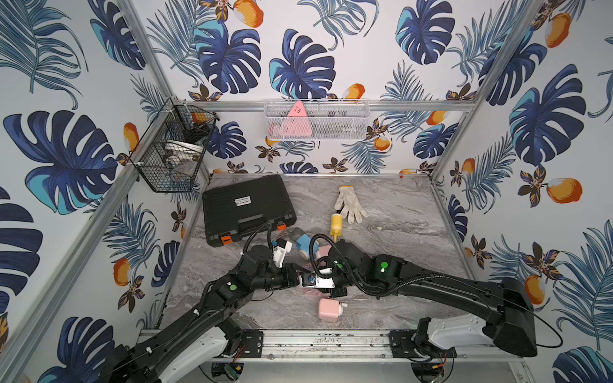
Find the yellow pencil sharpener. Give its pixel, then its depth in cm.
(336, 228), 95.8 cm
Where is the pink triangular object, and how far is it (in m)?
(297, 123), 0.923 m
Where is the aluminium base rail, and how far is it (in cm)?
(359, 346), 77.3 cm
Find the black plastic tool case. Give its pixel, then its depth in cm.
(233, 210), 101.5 cm
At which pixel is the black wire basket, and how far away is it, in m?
(171, 158), 0.844 m
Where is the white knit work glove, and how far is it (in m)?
(352, 207), 1.082 m
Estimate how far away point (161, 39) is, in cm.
78.6
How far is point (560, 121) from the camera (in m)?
0.635
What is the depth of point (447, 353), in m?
0.741
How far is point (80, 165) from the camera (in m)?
0.571
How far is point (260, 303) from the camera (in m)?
0.846
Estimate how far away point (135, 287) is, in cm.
76.0
